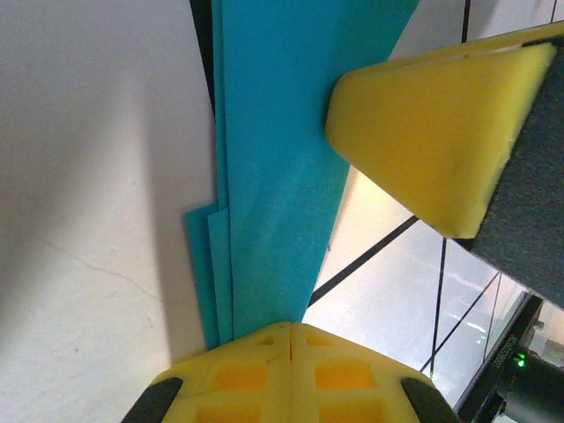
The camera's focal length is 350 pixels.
Operator: What's the depth of the layered paper plane near (274,176) in this frame? Use cm. A rough figure will do. Digits only.
Robot: 8
Operator: What's the z-distance of point (412,207) from the camera? Use cm. A rough figure will do. Digits only.
Robot: 7
Operator: I want to know how far point (83,386) is from the camera. Use cm. A rough figure will do. Digits only.
Robot: 6
